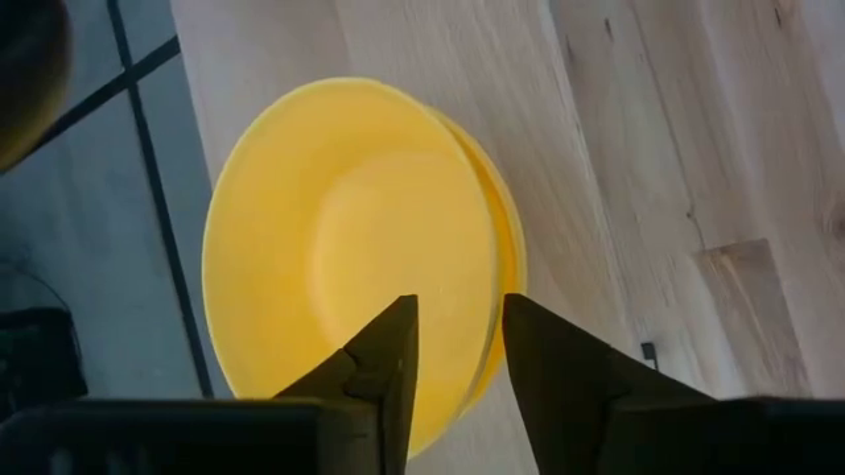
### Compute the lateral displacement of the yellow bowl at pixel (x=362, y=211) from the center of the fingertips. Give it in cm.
Left by 3.6 centimetres.

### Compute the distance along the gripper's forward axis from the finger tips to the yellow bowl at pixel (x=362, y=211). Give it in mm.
About 70 millimetres.

